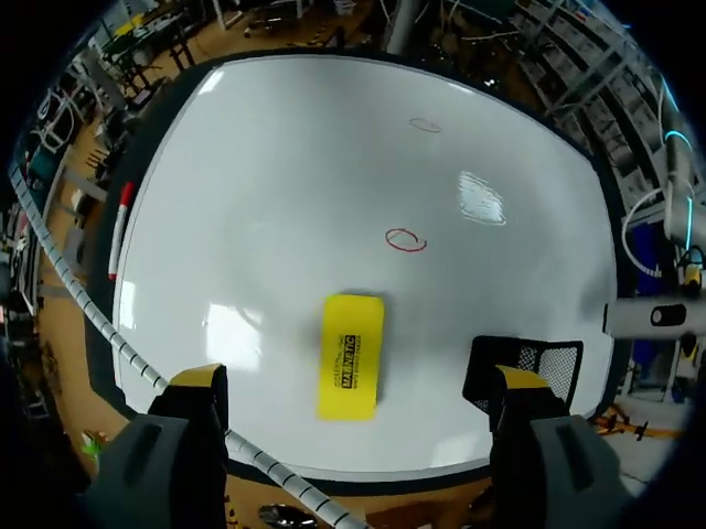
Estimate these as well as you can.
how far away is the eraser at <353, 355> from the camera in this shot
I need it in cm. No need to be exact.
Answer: 18 centimetres or so.
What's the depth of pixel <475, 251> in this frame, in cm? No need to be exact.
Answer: That's 23 centimetres.
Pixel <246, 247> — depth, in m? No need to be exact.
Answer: The depth is 0.21 metres.
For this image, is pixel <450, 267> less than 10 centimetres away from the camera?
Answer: No.
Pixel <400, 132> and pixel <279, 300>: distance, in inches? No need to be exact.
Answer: That's roughly 9 inches.
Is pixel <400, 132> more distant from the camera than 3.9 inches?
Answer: Yes.
